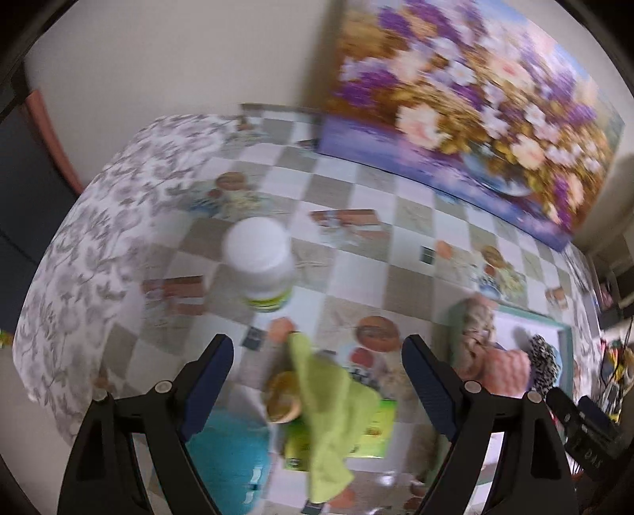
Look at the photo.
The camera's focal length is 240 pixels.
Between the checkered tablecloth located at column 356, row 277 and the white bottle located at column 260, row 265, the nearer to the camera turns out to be the white bottle.
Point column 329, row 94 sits thirty centimetres from the camera.
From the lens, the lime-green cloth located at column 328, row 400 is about seventeen centimetres away.
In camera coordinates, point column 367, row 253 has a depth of thirty centimetres.
